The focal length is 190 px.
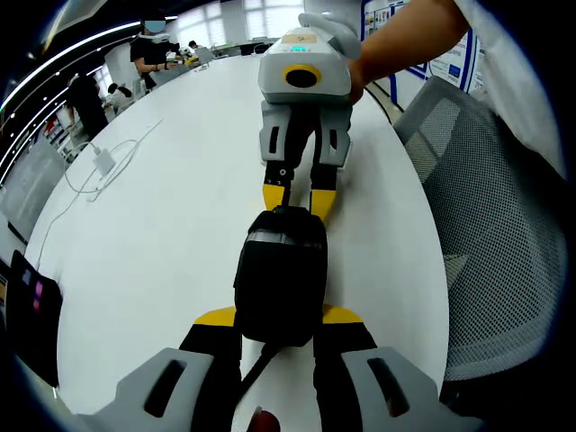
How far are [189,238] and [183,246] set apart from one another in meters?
0.012

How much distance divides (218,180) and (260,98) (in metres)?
0.303

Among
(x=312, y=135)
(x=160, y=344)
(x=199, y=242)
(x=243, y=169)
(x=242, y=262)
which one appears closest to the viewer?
(x=242, y=262)

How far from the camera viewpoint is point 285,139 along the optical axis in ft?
0.548

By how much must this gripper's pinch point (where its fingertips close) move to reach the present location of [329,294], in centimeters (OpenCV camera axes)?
(3.7, 0.7, 3.6)

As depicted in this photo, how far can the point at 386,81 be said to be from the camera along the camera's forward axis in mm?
2327

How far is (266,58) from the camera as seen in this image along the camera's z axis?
101mm

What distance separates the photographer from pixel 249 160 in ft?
0.847

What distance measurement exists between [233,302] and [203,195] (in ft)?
0.453

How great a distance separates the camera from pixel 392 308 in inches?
5.42

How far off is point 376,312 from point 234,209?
18.1 cm

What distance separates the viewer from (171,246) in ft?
0.610

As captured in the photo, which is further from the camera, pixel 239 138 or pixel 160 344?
pixel 239 138

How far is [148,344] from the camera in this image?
122 millimetres

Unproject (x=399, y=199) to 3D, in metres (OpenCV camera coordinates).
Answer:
(0.147, -0.024, 0.207)

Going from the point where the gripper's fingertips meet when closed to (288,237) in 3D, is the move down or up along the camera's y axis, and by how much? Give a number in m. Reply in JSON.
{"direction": "up", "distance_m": 0.050}

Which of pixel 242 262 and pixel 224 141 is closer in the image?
pixel 242 262

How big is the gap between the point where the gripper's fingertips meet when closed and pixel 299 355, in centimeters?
5.2

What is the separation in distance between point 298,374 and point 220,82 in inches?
33.28

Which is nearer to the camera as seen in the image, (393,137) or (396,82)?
(393,137)

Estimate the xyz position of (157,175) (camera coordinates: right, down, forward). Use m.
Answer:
(-0.207, -0.071, 0.260)

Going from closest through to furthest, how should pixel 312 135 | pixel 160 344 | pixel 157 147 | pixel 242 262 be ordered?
pixel 242 262 → pixel 160 344 → pixel 312 135 → pixel 157 147

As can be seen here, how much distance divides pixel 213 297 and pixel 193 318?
2.9 cm

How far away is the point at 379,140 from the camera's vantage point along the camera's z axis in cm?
28.0

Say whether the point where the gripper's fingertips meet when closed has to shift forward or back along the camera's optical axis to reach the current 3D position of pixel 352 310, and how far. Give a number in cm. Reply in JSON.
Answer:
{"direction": "forward", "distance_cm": 2.7}

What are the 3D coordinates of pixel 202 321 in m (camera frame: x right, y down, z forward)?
(-0.042, 0.055, 0.084)

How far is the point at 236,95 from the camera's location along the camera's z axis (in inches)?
17.31
